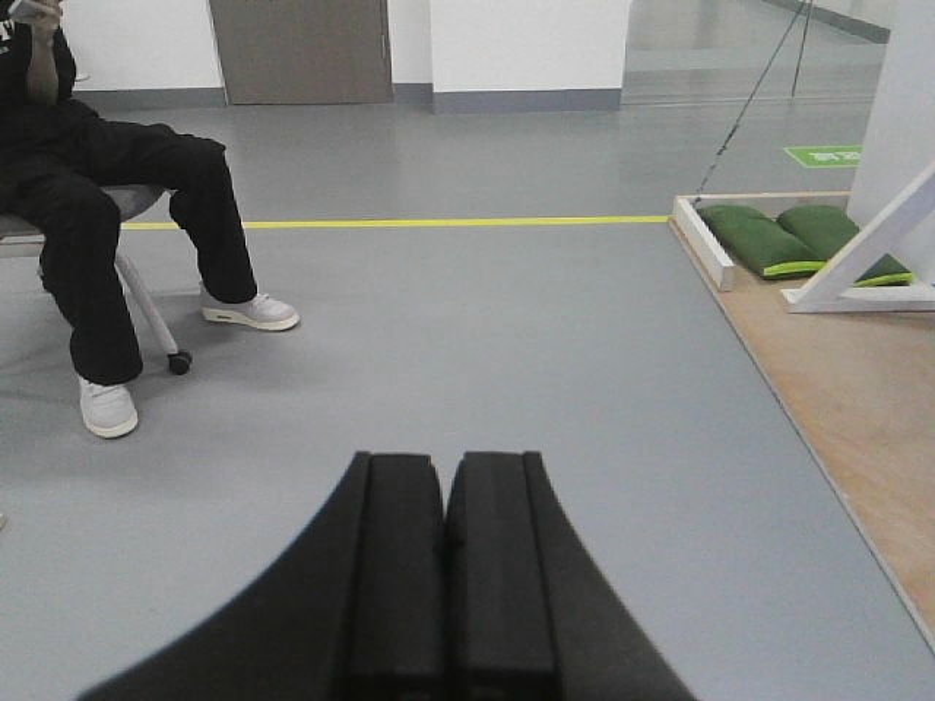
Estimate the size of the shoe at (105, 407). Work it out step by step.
Physical size ≈ 10.9 cm
Edge pixels: (81, 407), (133, 407)
Size in pixels = 133 - 81 = 52 px
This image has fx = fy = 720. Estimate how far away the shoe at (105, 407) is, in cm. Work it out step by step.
Depth = focal length × physical size / size in pixels = 720 × 10.9 / 52 = 150.9 cm
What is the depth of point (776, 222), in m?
2.35
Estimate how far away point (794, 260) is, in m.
2.03
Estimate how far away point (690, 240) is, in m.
2.27
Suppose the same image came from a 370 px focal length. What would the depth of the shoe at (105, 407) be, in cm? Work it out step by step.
Depth = focal length × physical size / size in pixels = 370 × 10.9 / 52 = 77.6 cm
